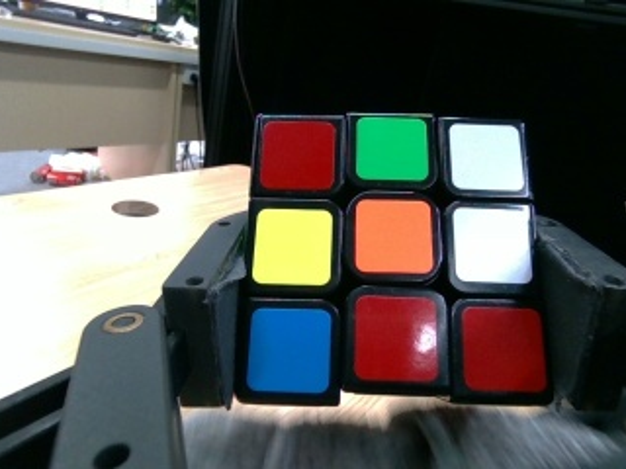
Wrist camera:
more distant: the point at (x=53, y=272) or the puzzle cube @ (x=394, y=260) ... The point at (x=53, y=272)
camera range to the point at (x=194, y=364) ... 7.6 cm
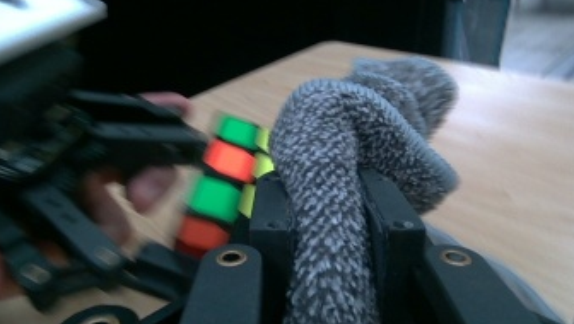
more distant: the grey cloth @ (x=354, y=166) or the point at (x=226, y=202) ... The point at (x=226, y=202)
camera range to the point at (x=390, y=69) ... 12.9 cm
